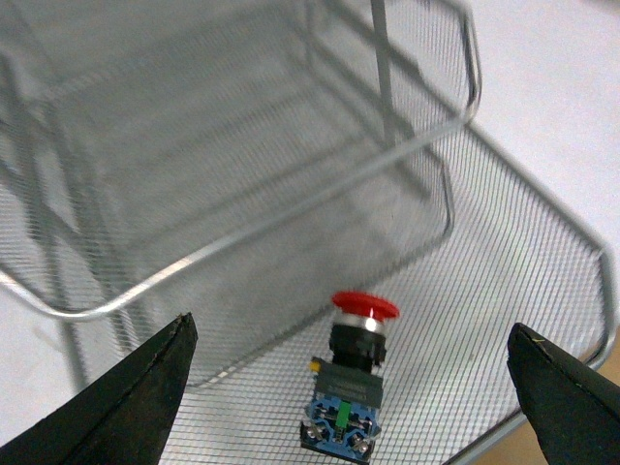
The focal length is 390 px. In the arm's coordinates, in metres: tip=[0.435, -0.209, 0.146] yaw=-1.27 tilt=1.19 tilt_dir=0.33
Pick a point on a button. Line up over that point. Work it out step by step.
Button: pixel (354, 388)
Where the gripper would land: (341, 426)
Gap right in the picture ≈ 0.008 m
Gap up in the picture ≈ 0.018 m
Picture right, in the arm's axes = (cos(yaw), sin(yaw)) = (cos(-1.27), sin(-1.27)) = (0.296, -0.955)
Picture up, in the arm's axes = (-sin(yaw), cos(yaw)) = (0.955, 0.296)
Move = gap right × picture right + gap up × picture up = 0.008 × (0.296, -0.955) + 0.018 × (0.955, 0.296) = (0.020, -0.002) m
Goal = tip + move = (0.435, -0.209) + (0.020, -0.002) = (0.455, -0.211) m
Length of the move = √(0.020² + (-0.002)²) = 0.02010 m
Lined up before moving (within 0.02 m)? 0.02010 ≥ 0.02, so no
